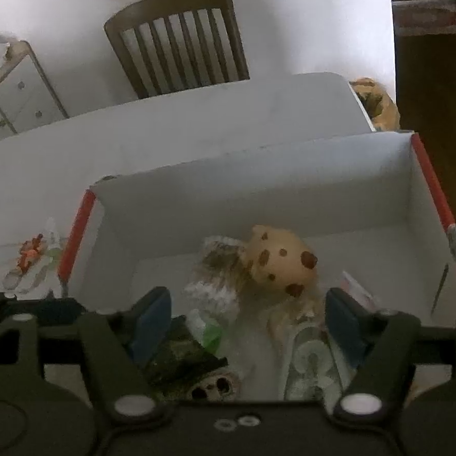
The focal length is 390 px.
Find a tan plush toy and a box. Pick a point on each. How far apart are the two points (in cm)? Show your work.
Tan plush toy: pixel (276, 258), depth ≈ 25.2 cm
Box: pixel (365, 200), depth ≈ 31.9 cm
Gap in the image plane ≈ 9.0 cm
Depth gap = 31.9 − 25.2 = 6.7 cm
Straight-line distance = √(gap in the image plane² + depth gap²) = √(9.0² + 6.7²) = 11.2 cm
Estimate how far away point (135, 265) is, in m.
0.37
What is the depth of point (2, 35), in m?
1.12
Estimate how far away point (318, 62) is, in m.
1.26
